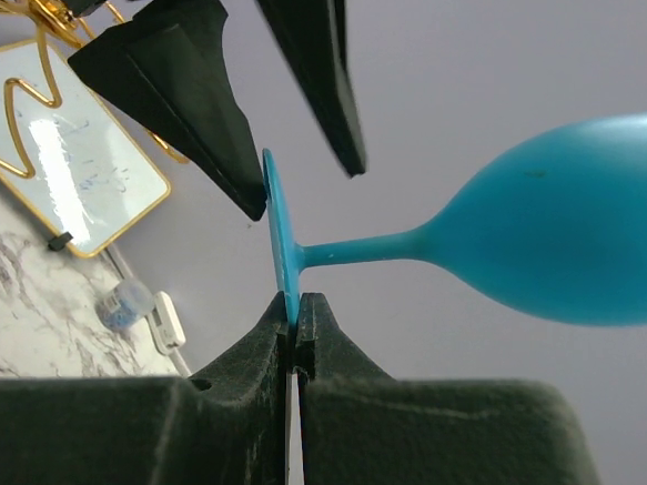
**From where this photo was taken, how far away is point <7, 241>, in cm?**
It's 52.6cm away.

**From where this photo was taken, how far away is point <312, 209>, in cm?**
It's 70.4cm away.

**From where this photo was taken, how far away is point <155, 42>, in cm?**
It's 13.5cm away.

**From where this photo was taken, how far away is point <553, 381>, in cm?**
It's 63.1cm away.

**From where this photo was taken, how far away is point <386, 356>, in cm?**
It's 67.1cm away.

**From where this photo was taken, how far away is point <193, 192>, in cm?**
It's 74.2cm away.

